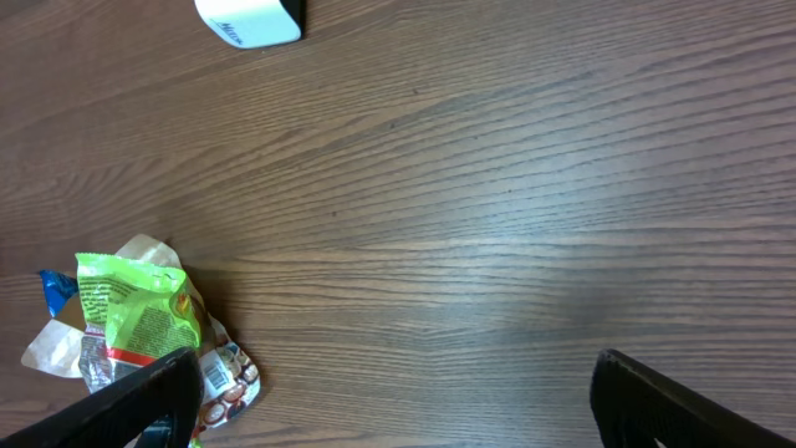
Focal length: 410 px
How far across, left or right, is the white barcode label at (219, 380) from the jaws? No need to be exact.
left: 17 cm
How far across, left or right, is the pale green packet from the jaws? No need to be exact.
left: 22 cm
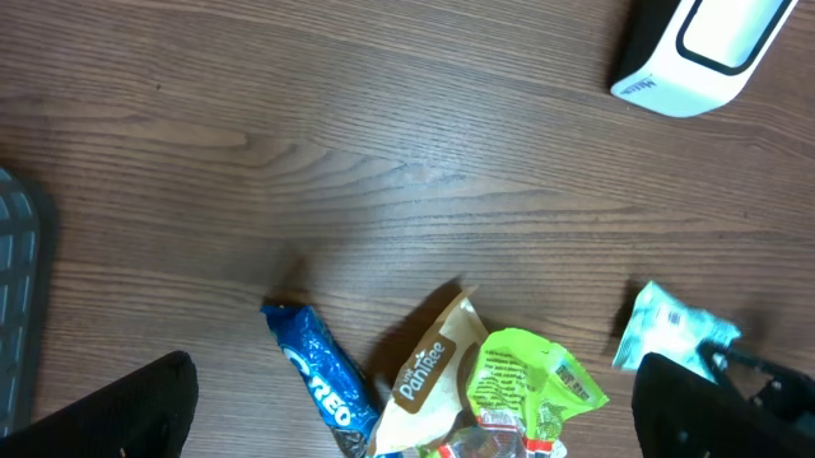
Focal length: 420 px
How far across, left or right, is the green snack bag at (532, 388) from the jaws? No need to be exact.
right: 9 cm
How far across, left or right, is the pale mint packet from the jaws? No need to be exact.
right: 25 cm
